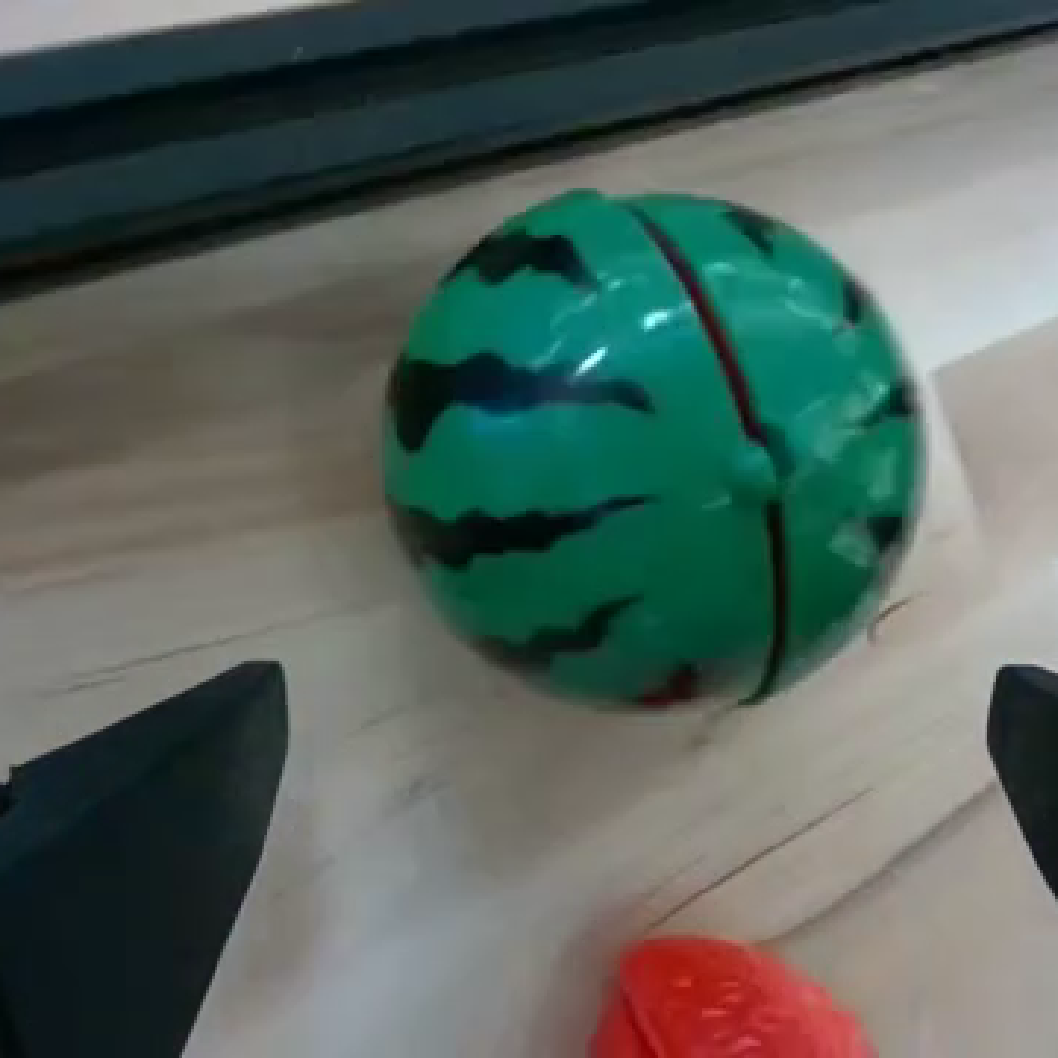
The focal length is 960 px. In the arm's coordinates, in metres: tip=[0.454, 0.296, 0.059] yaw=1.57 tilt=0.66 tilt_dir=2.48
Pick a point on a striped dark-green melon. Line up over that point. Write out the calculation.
Striped dark-green melon: at (656, 442)
Going straight down, the gripper lands at: (645, 703)
Error right in the image: about -0.010 m
Error up in the image: about 0.025 m
Image right, in the arm's axes = (cos(yaw), sin(yaw)) = (cos(1.57), sin(1.57)) = (0.001, 1.000)
Image up, in the arm's axes = (-sin(yaw), cos(yaw)) = (-1.000, 0.001)
Move = error right * image right + error up * image up = -0.010 * (0.001, 1.000) + 0.025 * (-1.000, 0.001) = (-0.025, -0.010) m
Goal = tip + move = (0.454, 0.296) + (-0.025, -0.010) = (0.429, 0.286) m
Length of the move = sqrt((-0.025)^2 + (-0.010)^2) = 0.027 m
Lined up before the move (within 0.02 m)? 0.027 >= 0.02, so no
